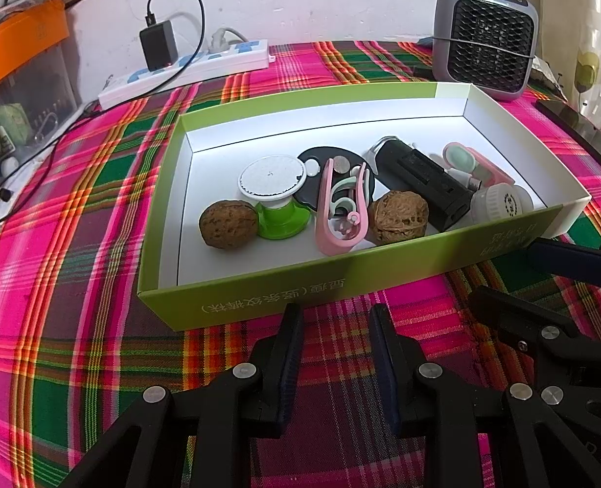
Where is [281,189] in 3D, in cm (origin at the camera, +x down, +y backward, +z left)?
(-2.4, -13.4, 0.9)

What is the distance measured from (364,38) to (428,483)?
556 mm

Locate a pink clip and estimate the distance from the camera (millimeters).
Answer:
(340, 218), 144 millimeters

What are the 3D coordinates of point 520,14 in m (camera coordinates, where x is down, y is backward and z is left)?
(-0.234, -0.174, -0.213)

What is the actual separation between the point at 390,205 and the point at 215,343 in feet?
0.330

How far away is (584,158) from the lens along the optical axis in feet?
0.636

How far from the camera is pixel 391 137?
17.6 centimetres

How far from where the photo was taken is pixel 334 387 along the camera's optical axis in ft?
0.363

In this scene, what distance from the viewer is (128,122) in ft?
0.941

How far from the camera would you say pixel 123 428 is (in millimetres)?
55

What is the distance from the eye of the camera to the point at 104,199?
201 mm

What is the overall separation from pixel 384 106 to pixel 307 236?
0.133 meters

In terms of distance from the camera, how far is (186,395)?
7.4cm

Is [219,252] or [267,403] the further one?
[219,252]

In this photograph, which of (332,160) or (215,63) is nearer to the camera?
(332,160)

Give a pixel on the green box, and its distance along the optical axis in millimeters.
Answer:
[287,291], 116 millimeters

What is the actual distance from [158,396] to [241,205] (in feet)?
0.318

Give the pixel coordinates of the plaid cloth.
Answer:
(66, 345)

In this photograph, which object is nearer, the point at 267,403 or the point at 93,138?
the point at 267,403

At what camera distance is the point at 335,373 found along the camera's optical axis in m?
0.114
